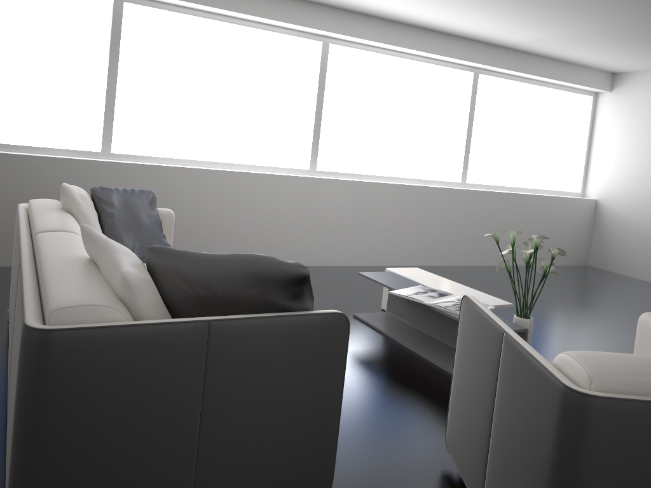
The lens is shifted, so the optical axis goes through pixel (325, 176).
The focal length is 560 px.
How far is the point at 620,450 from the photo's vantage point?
1.29 meters

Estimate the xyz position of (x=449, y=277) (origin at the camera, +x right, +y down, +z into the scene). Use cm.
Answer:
(124, 101, 563)

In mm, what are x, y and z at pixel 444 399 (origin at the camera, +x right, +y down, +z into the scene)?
(582, 1089, 2732)

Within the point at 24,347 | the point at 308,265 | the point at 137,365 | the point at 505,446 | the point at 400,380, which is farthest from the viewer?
the point at 308,265

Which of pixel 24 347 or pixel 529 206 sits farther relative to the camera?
pixel 529 206

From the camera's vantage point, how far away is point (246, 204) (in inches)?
202

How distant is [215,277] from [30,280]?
575 mm

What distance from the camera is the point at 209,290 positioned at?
67.3 inches

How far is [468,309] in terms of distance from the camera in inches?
82.1

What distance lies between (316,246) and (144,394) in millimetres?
4046

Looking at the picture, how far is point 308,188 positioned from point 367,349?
2306 millimetres

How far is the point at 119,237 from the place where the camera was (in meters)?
3.14

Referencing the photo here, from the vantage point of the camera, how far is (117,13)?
4.68 m

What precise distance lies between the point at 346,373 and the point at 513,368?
57.3 inches

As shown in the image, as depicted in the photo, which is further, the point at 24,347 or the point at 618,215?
the point at 618,215

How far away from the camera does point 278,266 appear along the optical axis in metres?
1.64

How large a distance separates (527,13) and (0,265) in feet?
15.6

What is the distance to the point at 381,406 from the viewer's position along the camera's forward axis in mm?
2583

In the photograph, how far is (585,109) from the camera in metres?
7.43

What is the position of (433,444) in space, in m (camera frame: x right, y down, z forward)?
(0.44, 1.10, 2.29)

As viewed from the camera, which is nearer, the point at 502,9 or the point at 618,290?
the point at 502,9

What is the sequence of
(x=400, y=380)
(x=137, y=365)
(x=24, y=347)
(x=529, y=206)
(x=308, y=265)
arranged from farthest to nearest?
(x=529, y=206)
(x=308, y=265)
(x=400, y=380)
(x=137, y=365)
(x=24, y=347)

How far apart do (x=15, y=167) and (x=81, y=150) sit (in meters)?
0.53
